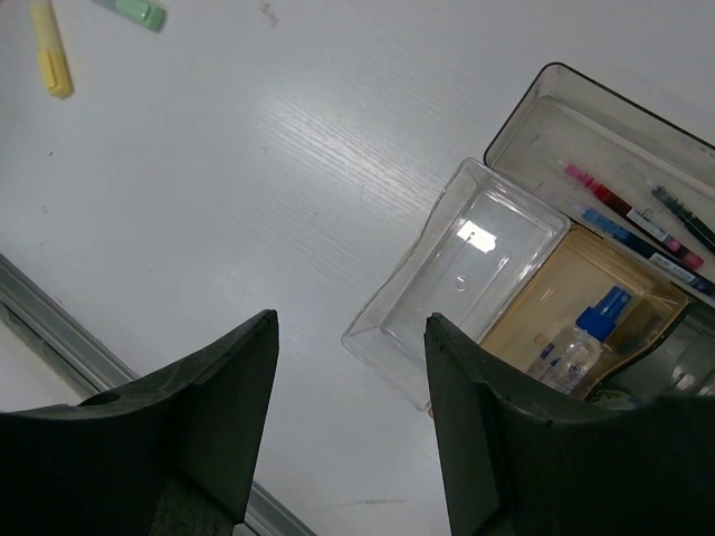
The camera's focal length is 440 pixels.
[request] Depth reading at the blue-tipped tube at (582, 341)? Round it.
[reply] 0.31 m
[request] How far does the camera sit from the point at (244, 408)? Round it.
[reply] 0.11 m
[request] What's the depth to the yellow marker at (50, 56)? Round it.
[reply] 0.46 m
[request] Nearer to camera: the point at (103, 35), or the point at (232, 353)?
[reply] the point at (232, 353)
[request] Give me the depth of the point at (359, 126). Round it.
[reply] 0.38 m
[request] How much is the distance from the yellow marker at (50, 56) to the blue-tipped tube at (582, 341)? Round it.
[reply] 0.59 m
[request] please estimate depth for the point at (508, 498)
Round it.
[reply] 0.06 m
[request] Has the point at (518, 324) got more than 0.5 m of space between it and the camera? Write 1 for yes and 0 for no.
[reply] 0
